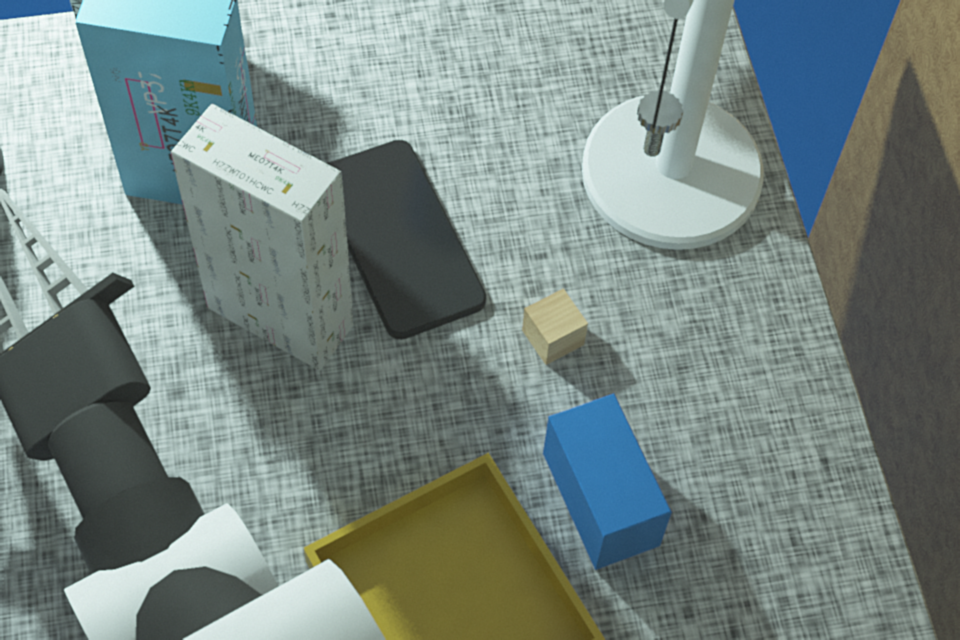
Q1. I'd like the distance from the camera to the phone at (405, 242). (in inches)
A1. 43.1

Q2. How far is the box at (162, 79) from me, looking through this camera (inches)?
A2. 39.0

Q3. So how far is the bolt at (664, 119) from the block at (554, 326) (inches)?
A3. 8.7

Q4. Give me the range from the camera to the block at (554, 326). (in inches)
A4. 41.1

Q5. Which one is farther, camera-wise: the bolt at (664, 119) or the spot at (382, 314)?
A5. spot at (382, 314)

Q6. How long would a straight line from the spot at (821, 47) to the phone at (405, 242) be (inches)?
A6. 54.2

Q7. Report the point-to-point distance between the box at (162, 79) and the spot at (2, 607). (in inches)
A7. 13.0

